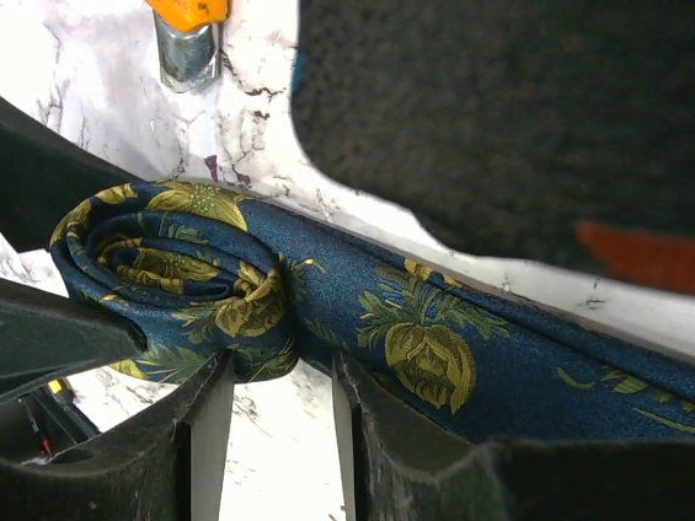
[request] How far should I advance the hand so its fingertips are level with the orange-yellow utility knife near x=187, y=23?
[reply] 6.5 cm.
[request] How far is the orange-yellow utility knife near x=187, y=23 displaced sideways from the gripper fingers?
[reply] Left: 2.7 cm.
